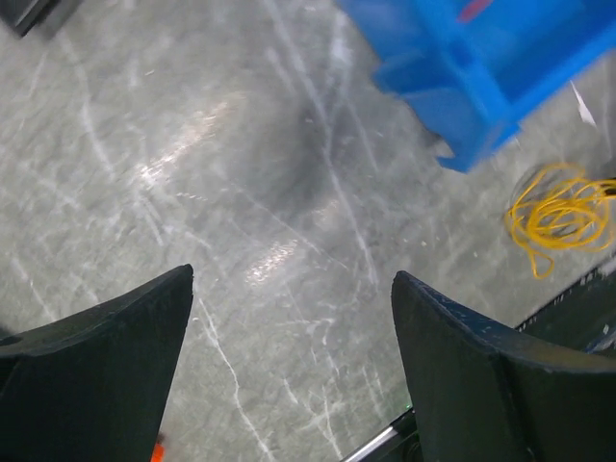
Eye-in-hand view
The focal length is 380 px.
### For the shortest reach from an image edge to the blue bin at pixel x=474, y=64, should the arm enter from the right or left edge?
Right.

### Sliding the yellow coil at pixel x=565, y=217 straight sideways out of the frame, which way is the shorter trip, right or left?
Right.

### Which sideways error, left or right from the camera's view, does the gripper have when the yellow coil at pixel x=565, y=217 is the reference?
Left.

